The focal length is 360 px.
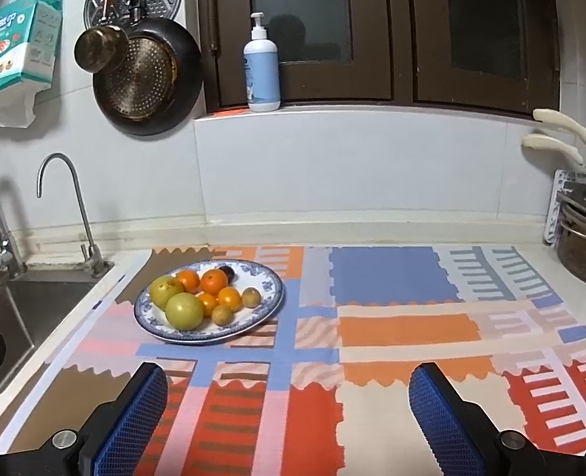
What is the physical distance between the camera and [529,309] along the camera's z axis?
0.425m

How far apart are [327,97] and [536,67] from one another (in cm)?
46.5

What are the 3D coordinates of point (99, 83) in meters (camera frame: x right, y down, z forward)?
(-0.350, -0.291, 0.539)

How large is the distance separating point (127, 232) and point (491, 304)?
0.684 metres

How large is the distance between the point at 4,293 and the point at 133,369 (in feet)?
1.590

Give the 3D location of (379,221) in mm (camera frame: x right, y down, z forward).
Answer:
(159, -31, 643)

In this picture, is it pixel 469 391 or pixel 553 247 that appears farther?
pixel 553 247

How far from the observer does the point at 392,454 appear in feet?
0.836

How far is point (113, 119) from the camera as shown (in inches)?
22.84

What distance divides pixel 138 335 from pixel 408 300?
374mm

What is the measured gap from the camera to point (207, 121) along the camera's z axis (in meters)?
0.602

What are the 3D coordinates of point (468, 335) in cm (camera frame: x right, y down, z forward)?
(22.0, 11.8, 39.4)

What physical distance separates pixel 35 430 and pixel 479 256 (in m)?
0.715

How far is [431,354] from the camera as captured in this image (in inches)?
14.61

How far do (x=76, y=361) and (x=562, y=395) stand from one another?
0.583 meters

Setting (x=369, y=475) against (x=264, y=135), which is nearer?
(x=369, y=475)

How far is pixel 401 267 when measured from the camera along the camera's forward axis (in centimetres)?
56.3

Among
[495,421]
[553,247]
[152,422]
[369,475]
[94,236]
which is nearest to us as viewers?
[152,422]

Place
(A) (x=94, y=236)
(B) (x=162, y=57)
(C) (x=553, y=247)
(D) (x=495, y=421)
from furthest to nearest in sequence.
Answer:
(A) (x=94, y=236) → (C) (x=553, y=247) → (B) (x=162, y=57) → (D) (x=495, y=421)

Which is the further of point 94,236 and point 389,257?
point 94,236

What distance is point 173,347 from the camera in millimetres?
404

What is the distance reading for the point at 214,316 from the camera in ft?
1.437

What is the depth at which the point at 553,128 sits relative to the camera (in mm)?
547
